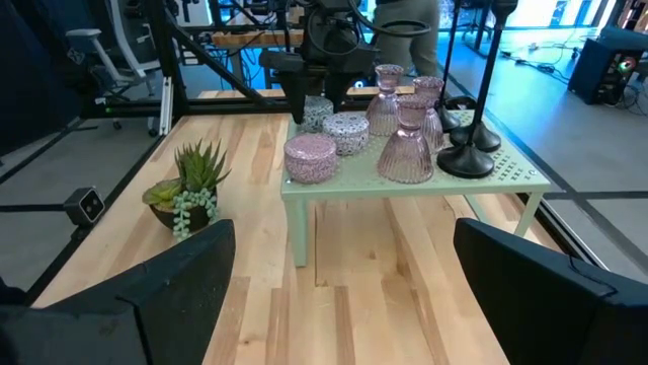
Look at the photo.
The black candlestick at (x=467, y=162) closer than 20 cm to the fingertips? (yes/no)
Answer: no
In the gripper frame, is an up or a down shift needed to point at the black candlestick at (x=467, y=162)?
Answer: down
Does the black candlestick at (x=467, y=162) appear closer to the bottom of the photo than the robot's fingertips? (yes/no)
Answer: no
